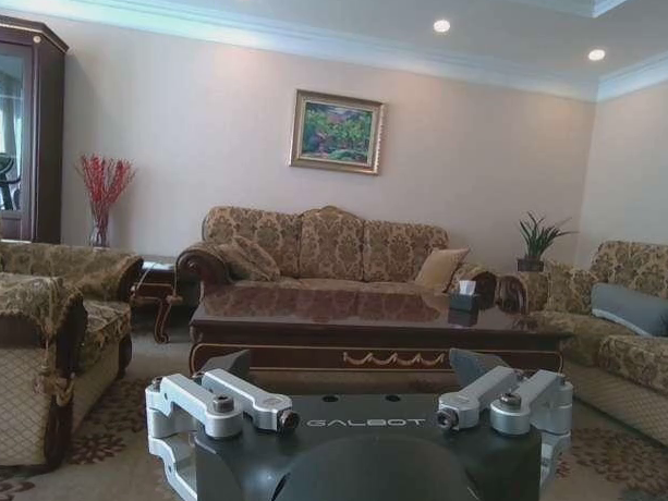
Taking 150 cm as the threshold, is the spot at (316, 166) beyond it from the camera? Yep.
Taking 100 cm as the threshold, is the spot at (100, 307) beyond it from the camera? Yep.
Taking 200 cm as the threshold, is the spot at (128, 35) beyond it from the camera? Yep.
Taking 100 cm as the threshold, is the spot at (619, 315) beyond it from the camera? Yep.
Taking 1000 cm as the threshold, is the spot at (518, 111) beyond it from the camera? Nope.
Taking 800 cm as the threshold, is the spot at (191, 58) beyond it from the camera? Nope.
